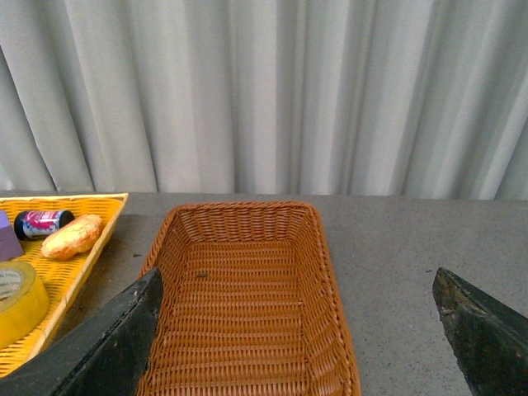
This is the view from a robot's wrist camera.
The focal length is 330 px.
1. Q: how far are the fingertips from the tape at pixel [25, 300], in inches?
Estimated at 16.8 inches.
